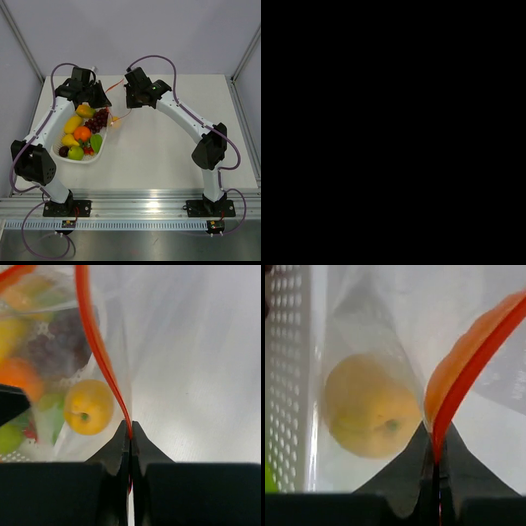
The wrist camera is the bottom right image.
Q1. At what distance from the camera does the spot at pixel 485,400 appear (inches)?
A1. 16.4 in.

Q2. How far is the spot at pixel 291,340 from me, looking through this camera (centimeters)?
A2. 26.0 cm.

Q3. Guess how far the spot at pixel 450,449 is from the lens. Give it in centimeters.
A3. 10.6 cm.

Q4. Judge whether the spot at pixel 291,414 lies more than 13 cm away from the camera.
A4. Yes.

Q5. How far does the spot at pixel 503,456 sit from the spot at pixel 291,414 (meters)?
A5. 0.275 m.

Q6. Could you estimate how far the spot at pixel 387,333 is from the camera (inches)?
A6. 13.7 in.

